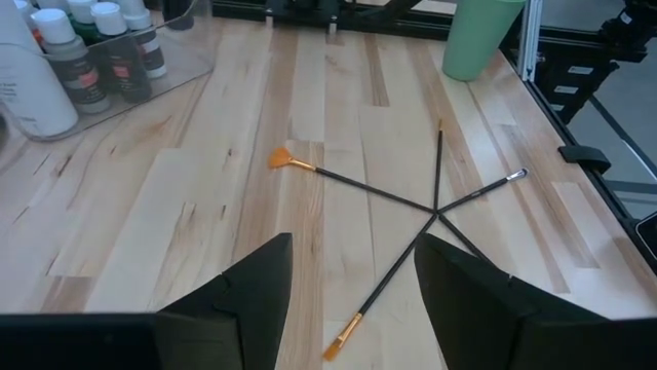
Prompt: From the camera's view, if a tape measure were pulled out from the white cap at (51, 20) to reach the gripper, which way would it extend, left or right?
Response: right

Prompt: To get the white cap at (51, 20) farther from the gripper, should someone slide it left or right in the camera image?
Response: left

